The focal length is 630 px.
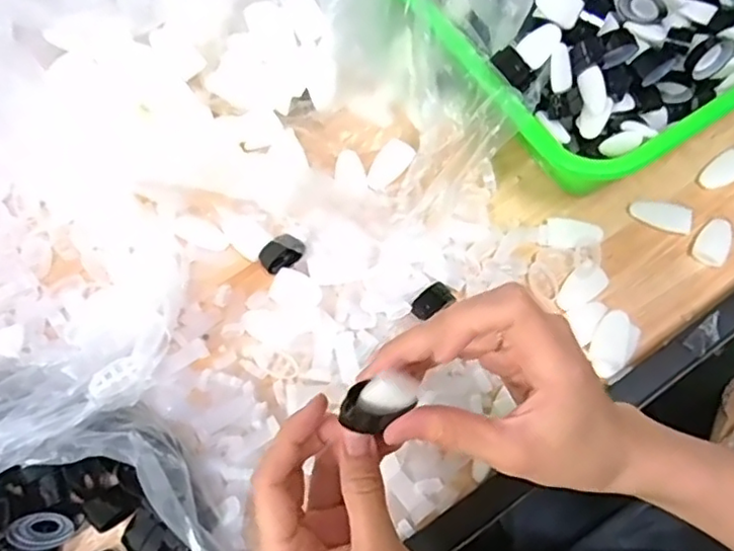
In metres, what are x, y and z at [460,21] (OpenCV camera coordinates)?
(0.075, -0.204, 0.505)

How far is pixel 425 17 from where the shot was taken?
50.3cm

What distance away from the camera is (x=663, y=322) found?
1.466 feet

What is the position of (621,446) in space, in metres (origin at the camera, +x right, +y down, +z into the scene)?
(0.116, 0.078, 0.284)

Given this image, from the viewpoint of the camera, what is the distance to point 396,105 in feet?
1.809

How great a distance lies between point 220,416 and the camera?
43.2 centimetres

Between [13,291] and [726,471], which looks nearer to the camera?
[726,471]

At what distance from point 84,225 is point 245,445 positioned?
0.752 ft

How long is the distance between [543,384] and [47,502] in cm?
32.5

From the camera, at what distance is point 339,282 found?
0.471m

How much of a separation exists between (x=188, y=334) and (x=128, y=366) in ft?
0.219

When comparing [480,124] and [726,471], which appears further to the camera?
[480,124]

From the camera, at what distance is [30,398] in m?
0.389

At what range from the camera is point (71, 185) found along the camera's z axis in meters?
0.516

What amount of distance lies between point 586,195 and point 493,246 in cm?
9.7

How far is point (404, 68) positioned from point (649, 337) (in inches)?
11.54

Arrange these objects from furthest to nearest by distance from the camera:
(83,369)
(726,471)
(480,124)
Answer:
(480,124)
(83,369)
(726,471)

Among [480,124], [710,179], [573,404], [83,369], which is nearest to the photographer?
[573,404]

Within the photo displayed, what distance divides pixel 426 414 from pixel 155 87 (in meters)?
0.380

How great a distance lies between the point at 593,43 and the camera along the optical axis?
450mm

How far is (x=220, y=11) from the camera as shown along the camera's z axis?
1.704 ft

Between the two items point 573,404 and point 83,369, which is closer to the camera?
point 573,404

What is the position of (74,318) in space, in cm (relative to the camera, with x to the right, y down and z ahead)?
(-20.9, 3.1, 46.0)
